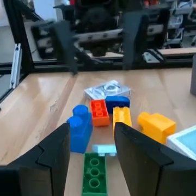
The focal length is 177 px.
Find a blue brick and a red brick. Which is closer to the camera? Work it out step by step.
Blue brick: at (79, 129), depth ≈ 27.5 cm
Red brick: at (100, 113), depth ≈ 34.4 cm
Compare the depths: 27.5 < 34.4
Closer to the camera: blue brick
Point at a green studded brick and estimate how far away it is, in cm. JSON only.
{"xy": [94, 172], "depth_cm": 24.1}
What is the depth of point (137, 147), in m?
0.074
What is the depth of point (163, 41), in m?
0.241
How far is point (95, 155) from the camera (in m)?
0.257
